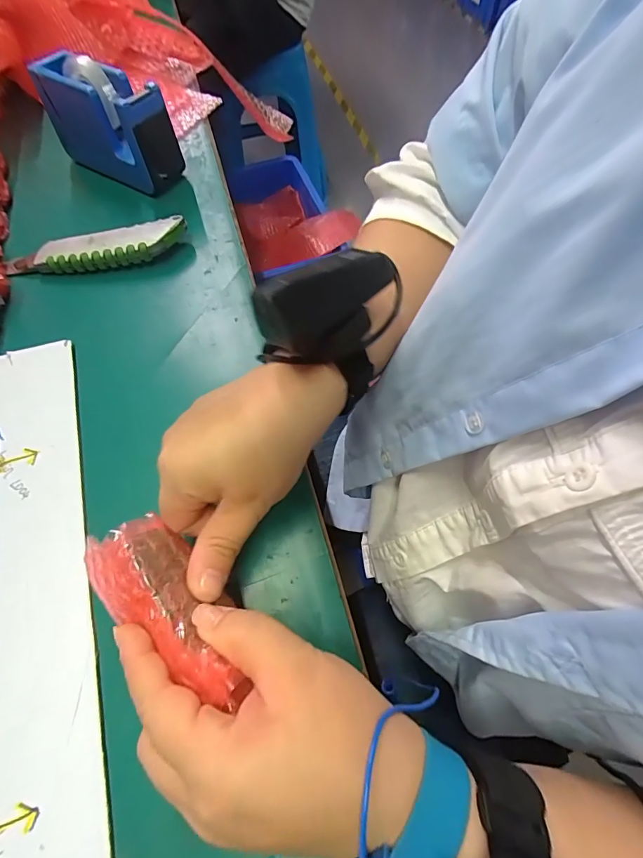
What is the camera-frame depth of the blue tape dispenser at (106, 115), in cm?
37.9
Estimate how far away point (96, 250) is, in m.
0.330
